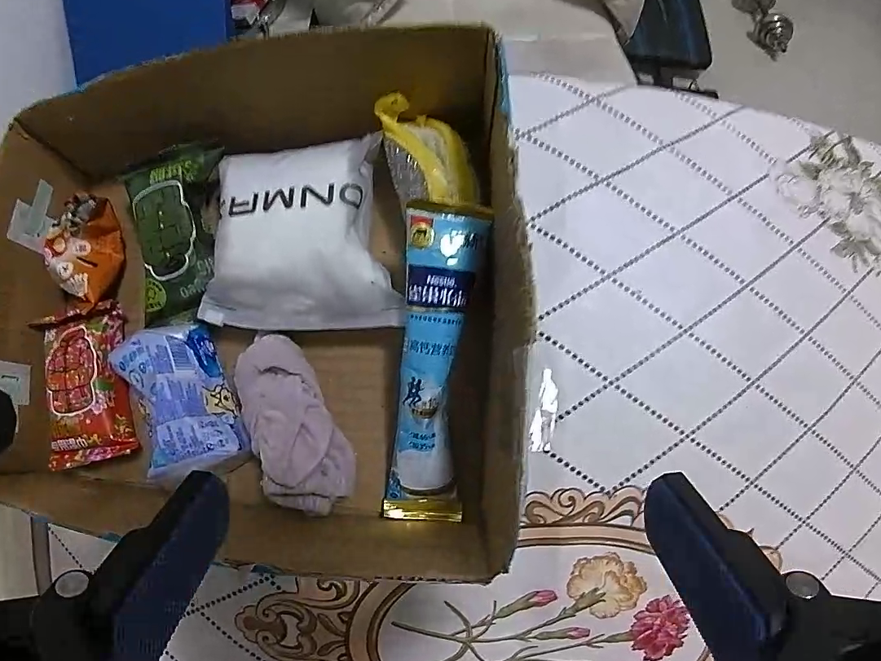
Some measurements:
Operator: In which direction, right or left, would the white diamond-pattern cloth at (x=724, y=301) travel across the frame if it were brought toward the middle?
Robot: left
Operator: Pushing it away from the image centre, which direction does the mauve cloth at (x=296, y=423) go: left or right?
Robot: left
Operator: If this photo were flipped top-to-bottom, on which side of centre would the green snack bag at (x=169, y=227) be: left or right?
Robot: left
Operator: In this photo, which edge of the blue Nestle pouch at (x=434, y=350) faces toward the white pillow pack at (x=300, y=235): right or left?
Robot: left
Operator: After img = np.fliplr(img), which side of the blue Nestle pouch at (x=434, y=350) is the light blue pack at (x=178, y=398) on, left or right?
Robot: right
